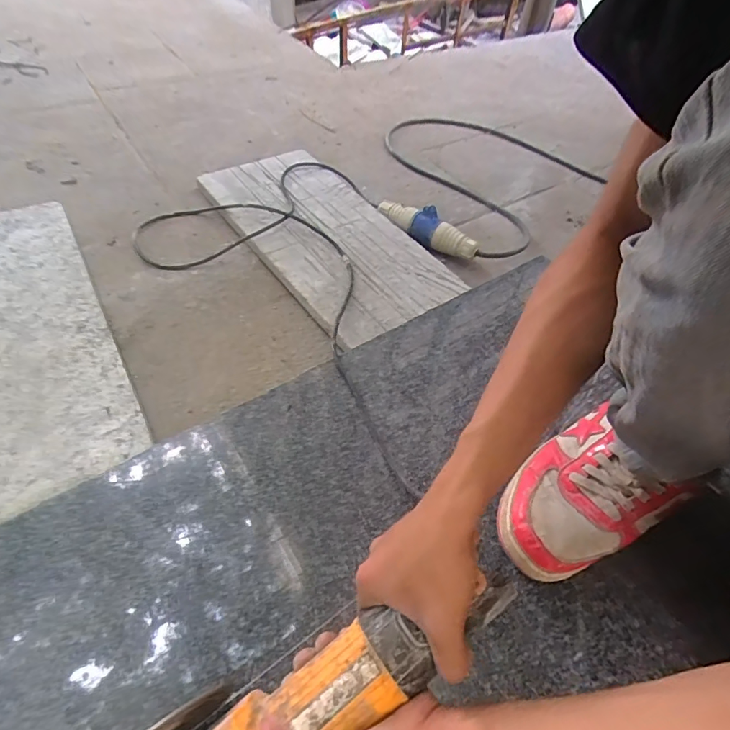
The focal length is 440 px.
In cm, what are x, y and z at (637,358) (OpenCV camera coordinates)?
(13.0, -0.3, 20.8)

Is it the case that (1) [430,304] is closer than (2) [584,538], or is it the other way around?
(2) [584,538]

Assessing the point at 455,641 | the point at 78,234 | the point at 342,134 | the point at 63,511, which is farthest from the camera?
the point at 342,134

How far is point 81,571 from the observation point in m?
0.39

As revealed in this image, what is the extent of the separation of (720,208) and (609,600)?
399 millimetres

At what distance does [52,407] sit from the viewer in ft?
1.66

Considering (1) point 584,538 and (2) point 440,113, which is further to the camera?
(2) point 440,113

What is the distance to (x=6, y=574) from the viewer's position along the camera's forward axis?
0.38 metres

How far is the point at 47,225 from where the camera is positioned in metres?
0.70

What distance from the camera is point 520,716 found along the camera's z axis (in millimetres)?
252

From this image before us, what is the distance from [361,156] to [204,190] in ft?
1.17

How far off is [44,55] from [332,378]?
1.34 meters

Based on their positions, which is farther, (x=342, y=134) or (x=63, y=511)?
(x=342, y=134)

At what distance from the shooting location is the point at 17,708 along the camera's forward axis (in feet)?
1.08

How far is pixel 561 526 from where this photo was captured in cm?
39.2

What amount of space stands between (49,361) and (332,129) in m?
0.79

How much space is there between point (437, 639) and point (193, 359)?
459 millimetres

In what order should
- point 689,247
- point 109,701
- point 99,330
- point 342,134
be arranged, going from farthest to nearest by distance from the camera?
1. point 342,134
2. point 99,330
3. point 109,701
4. point 689,247

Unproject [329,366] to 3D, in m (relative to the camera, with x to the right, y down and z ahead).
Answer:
(-0.044, 0.002, 0.539)

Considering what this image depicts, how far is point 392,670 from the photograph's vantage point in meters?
0.28

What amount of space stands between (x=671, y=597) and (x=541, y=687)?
163 mm

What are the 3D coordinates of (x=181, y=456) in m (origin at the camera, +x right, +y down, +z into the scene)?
(-0.188, 0.093, 0.453)

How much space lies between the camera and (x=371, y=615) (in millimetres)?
300
